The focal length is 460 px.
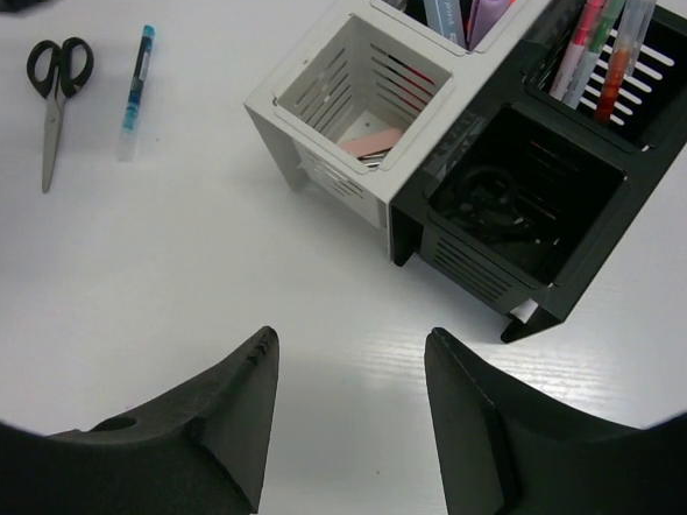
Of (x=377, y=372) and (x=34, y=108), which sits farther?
(x=34, y=108)

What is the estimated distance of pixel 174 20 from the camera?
455 mm

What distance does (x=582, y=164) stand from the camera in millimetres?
251

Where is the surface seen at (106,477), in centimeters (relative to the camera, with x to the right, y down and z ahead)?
(-2.5, 2.3, 4.8)

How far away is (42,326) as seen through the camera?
1.271 feet

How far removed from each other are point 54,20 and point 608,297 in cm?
57.8

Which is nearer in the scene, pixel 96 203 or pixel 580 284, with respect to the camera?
pixel 580 284

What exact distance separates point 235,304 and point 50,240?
182 millimetres

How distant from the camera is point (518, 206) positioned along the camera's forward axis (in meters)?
0.33

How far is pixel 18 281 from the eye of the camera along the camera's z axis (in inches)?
15.78

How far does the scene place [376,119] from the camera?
1.227ft

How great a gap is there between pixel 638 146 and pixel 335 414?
10.38 inches

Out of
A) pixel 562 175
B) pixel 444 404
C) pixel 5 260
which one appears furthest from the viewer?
pixel 5 260

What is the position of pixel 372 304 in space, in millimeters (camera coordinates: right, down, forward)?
(23, 37, 360)

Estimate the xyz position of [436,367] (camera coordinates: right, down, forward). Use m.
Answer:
(0.025, 0.030, 0.124)

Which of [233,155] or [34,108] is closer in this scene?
[233,155]

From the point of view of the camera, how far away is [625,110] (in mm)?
315

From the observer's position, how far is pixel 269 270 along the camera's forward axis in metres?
0.38

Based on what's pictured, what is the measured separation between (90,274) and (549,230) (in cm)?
37.3

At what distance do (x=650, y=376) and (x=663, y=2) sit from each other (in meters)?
0.33

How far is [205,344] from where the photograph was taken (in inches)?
14.45

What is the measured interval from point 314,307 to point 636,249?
255 mm

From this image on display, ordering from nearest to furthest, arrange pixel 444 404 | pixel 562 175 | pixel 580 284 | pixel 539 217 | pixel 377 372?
pixel 444 404 → pixel 580 284 → pixel 562 175 → pixel 539 217 → pixel 377 372
